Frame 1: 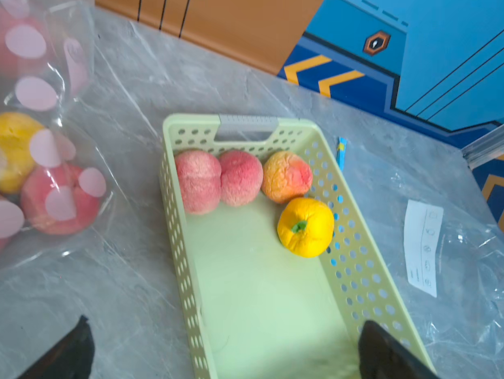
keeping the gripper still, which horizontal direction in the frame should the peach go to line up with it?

Left

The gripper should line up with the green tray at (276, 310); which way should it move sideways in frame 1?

Right

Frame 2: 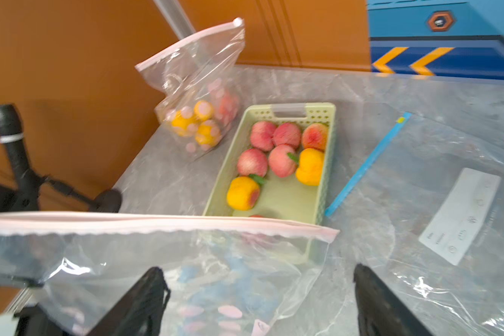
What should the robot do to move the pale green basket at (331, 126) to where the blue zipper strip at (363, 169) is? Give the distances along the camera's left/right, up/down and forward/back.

Right 0.063 meters; down 0.078 meters; back 0.003 meters

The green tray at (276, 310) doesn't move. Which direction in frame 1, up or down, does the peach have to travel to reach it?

Down

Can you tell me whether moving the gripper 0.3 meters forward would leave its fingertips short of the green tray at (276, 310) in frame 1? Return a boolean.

False

